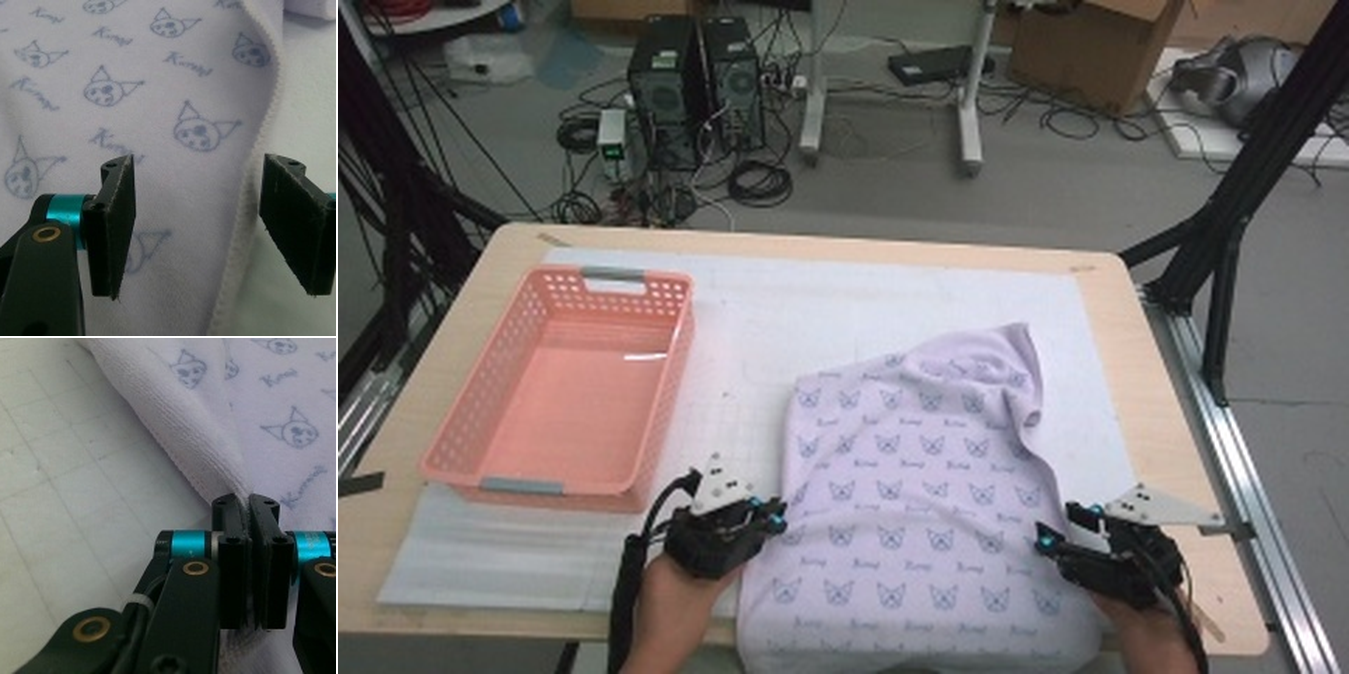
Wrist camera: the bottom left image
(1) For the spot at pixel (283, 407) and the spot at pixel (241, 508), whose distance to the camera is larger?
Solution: the spot at pixel (283, 407)
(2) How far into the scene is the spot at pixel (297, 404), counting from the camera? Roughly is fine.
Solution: ~0.16m
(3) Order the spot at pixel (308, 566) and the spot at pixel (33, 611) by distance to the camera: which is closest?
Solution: the spot at pixel (308, 566)
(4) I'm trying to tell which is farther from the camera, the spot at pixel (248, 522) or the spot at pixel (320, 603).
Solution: the spot at pixel (248, 522)
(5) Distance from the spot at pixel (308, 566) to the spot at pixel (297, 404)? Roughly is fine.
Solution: ~0.12m
